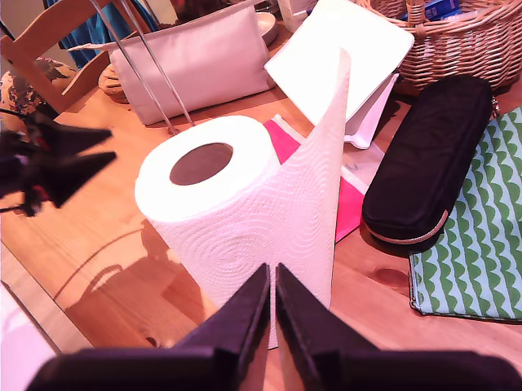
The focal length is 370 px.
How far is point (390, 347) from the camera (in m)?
0.336
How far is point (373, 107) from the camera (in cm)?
46.0
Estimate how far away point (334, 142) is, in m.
0.249
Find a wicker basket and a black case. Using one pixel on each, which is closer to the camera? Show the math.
Wicker basket: at (457, 41), depth ~ 43.1 cm
Black case: at (432, 164), depth ~ 37.9 cm
Comparison: 37.9 < 43.1
Closer: black case
